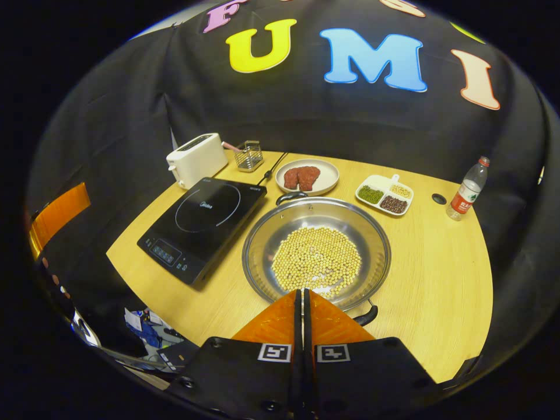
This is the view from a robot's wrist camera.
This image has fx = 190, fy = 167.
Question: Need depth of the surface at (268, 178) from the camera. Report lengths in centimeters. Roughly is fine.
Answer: about 65 centimeters

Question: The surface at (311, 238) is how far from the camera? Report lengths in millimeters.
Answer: about 389 millimeters

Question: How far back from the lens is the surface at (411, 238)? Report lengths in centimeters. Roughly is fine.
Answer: about 37 centimeters

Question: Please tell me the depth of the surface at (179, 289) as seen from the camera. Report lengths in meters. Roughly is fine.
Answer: about 0.36 meters

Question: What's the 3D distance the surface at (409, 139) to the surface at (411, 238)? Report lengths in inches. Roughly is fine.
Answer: about 17 inches

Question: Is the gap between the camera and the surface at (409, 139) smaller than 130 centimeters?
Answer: yes

